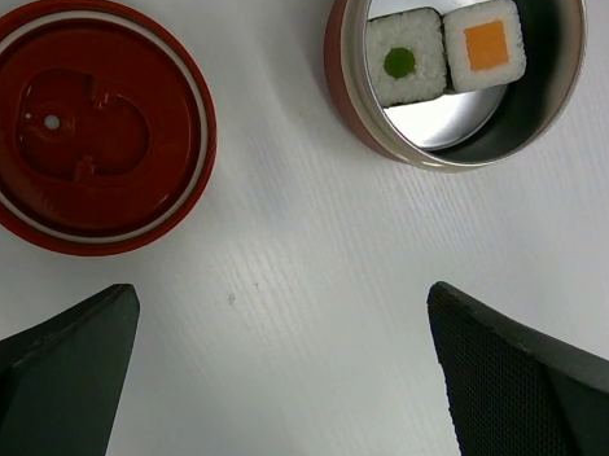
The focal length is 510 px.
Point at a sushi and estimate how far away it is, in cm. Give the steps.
Position in the image: (404, 42)
Edge pixels: (399, 13), (414, 101)
Size in the image = sqrt((414 - 399)^2 + (101 - 13)^2) = 89 px
Actual size ≈ 4.0 cm
Depth = focal length * actual size / size in the image = 510 * 4.0 / 89 = 22.9 cm
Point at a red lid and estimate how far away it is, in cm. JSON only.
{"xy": [82, 123], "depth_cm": 23.9}
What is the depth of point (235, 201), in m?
0.267
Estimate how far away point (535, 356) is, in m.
0.089
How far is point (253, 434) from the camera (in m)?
0.297
